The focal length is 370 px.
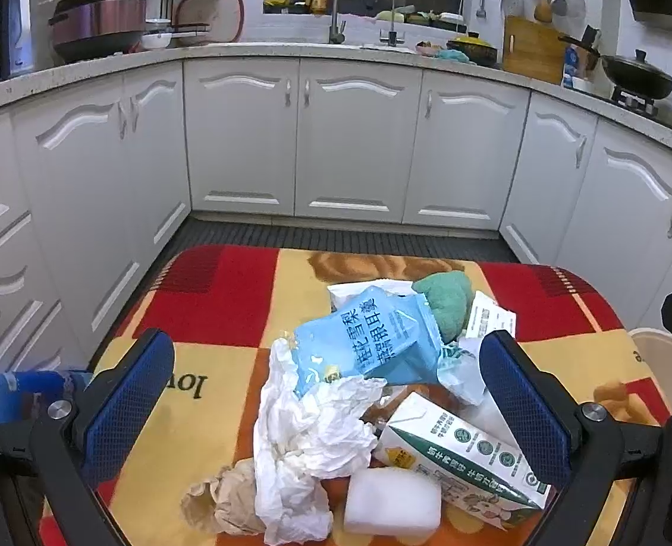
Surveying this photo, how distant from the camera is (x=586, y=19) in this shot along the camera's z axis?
1.137 m

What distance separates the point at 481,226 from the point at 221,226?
3.755 feet

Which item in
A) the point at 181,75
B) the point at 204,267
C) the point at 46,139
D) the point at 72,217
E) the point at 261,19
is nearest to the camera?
the point at 204,267

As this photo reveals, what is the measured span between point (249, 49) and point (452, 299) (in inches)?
47.93

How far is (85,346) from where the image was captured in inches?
29.77

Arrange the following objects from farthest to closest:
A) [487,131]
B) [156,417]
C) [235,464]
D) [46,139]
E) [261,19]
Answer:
1. [261,19]
2. [487,131]
3. [46,139]
4. [156,417]
5. [235,464]

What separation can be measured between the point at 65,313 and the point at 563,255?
1440 mm

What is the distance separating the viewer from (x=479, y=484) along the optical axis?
0.605ft

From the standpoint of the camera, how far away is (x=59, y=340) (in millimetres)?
645

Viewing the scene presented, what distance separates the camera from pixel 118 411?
7.2 centimetres

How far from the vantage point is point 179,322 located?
0.342 meters

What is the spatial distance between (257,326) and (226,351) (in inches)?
1.68

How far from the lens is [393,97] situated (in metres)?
1.235

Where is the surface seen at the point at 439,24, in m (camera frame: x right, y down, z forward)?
(0.554, -1.269, 1.524)

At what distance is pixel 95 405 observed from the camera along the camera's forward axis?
0.067 metres

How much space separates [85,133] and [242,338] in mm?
703

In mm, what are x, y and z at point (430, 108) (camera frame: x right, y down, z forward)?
(366, -617, 1258)

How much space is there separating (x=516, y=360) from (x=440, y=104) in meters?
1.377

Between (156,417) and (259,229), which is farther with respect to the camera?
(259,229)

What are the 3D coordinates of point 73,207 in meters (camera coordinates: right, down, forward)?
(-0.601, -0.134, 0.673)

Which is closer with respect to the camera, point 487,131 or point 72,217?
point 72,217

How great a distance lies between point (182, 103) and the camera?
3.975 feet

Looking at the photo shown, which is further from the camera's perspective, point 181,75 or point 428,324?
point 181,75
